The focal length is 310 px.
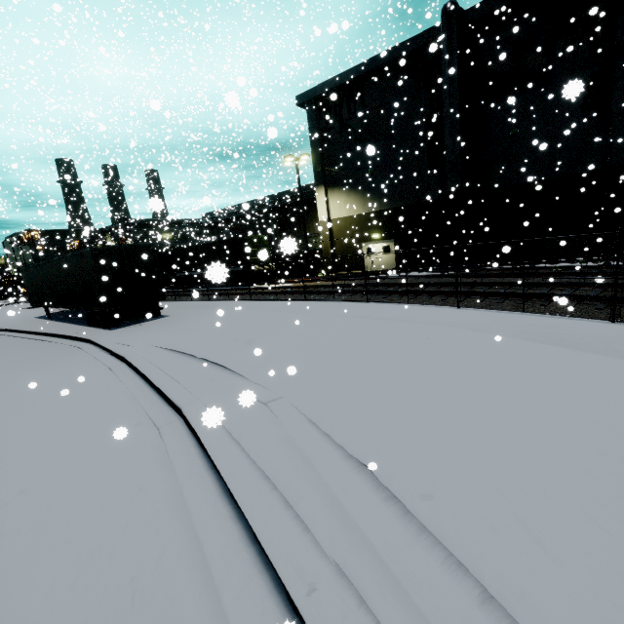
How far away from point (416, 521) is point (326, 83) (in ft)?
100

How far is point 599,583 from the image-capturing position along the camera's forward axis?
205 cm

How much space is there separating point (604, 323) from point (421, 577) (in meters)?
8.28

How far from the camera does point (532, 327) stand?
7.93m

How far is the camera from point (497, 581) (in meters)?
2.14

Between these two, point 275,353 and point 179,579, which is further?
point 275,353

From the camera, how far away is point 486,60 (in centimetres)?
2002

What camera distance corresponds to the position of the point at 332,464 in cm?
343

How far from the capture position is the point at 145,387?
279 inches

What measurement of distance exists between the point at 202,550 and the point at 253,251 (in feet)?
79.7

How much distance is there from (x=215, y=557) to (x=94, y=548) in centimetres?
138

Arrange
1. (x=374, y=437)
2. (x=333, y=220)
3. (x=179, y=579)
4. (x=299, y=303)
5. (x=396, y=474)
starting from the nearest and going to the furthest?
(x=179, y=579) → (x=396, y=474) → (x=374, y=437) → (x=299, y=303) → (x=333, y=220)

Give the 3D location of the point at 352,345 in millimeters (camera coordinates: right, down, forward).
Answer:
(977, 812, 7531)

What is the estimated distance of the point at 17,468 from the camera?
467cm

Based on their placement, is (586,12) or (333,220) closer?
(586,12)

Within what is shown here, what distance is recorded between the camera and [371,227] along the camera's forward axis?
27.1m

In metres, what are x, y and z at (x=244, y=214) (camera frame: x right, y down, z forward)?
(-10.21, -14.62, 47.03)

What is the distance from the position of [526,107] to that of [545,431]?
23.7 meters

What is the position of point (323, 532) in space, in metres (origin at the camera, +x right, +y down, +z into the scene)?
(0.10, 1.90, 2.68)

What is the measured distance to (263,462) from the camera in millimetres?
3699

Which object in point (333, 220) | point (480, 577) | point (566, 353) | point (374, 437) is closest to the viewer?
point (480, 577)

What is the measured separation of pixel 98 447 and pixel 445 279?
1619cm

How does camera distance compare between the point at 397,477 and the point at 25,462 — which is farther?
the point at 25,462
